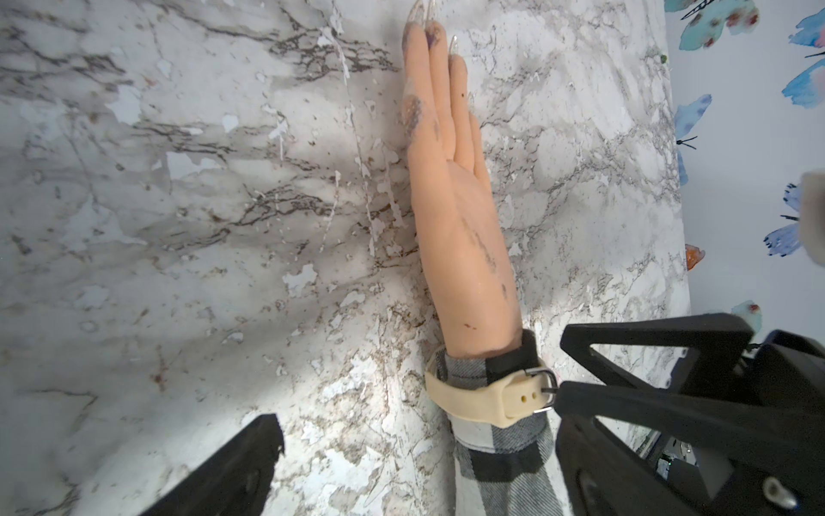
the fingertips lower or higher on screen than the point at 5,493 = higher
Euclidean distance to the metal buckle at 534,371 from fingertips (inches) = 3.1
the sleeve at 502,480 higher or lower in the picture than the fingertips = lower
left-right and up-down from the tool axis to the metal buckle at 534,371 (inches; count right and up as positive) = [2.4, -1.0]
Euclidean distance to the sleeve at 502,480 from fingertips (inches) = 3.2
